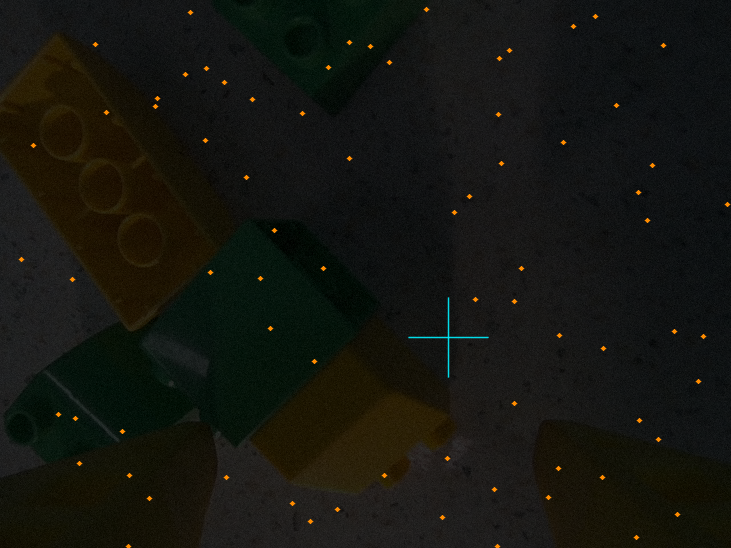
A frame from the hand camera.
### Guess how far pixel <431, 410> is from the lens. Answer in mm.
97 millimeters from the camera.

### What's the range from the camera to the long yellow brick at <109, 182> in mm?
Maybe 108 millimeters.

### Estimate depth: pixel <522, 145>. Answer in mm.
The depth is 107 millimeters.

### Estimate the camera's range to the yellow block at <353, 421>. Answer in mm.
It's roughly 89 millimeters from the lens.

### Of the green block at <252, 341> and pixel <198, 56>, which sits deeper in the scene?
Pixel <198, 56>.

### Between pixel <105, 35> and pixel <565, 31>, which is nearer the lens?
Pixel <565, 31>, by the look of it.

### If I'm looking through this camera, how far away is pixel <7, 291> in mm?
Close to 139 millimeters.

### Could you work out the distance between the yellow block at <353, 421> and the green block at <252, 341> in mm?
About 26 millimeters apart.

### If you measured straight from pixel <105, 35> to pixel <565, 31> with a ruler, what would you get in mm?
I'd say 121 millimeters.

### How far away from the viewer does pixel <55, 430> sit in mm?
105 millimeters, roughly.

